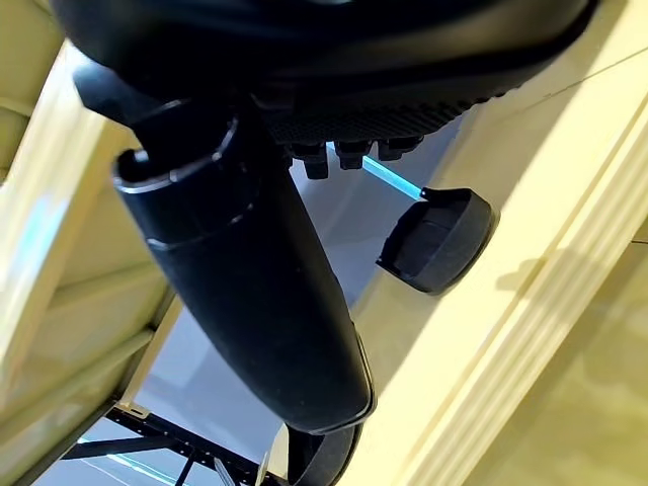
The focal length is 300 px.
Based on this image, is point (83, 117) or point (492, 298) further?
point (492, 298)

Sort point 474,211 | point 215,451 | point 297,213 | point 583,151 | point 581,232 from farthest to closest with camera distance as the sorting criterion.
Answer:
point 215,451, point 474,211, point 583,151, point 581,232, point 297,213

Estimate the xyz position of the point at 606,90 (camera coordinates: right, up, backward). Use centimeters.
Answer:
(24.9, 13.7, -26.4)

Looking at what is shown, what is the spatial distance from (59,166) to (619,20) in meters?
0.523

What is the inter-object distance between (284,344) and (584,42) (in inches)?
19.14

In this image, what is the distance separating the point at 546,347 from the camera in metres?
0.217

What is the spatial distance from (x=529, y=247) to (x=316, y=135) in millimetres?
254

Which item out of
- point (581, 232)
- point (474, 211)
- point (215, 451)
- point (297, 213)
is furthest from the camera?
point (215, 451)

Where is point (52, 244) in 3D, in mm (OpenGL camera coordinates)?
(-207, 3, -236)

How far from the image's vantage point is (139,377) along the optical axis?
0.756 meters

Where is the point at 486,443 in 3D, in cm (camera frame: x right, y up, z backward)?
(12.2, -14.4, -22.4)

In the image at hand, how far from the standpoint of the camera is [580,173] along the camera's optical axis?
0.790 feet

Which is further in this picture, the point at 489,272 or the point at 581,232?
the point at 489,272

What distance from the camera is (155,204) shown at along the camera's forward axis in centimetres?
4.7

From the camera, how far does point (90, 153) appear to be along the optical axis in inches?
8.93

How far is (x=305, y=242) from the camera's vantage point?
0.204 feet

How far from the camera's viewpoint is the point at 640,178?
207mm

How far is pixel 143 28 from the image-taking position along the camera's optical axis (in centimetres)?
3.7

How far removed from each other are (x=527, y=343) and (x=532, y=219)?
112 mm

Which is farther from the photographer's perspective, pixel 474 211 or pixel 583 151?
pixel 474 211

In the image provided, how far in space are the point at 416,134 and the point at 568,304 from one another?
0.219 metres

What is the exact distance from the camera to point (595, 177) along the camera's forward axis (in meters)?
0.224
